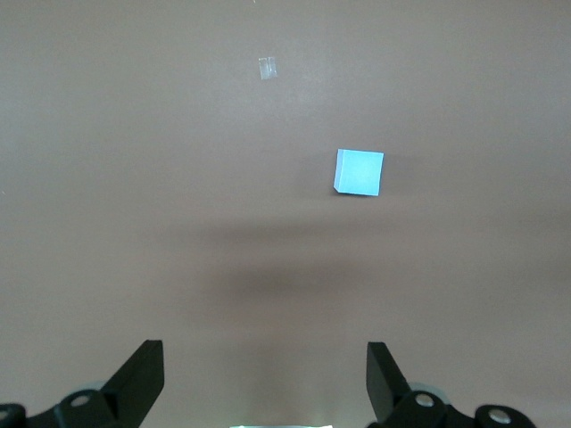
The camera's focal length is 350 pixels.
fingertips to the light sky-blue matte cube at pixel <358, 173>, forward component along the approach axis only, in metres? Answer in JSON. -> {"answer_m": 0.358}
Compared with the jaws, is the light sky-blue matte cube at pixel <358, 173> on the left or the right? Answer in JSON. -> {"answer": "right"}
